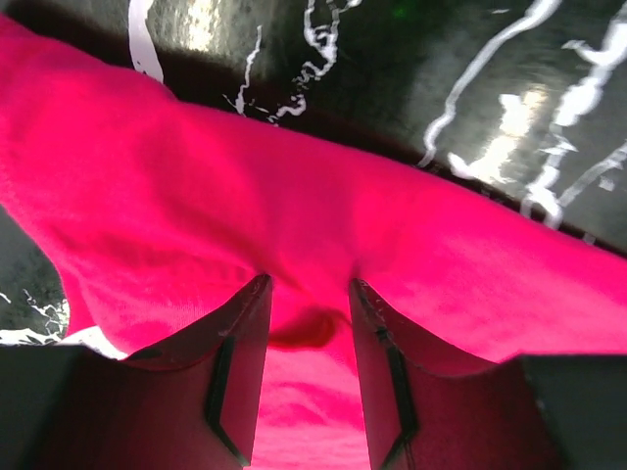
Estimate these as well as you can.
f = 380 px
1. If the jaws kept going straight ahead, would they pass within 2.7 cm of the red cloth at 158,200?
No.
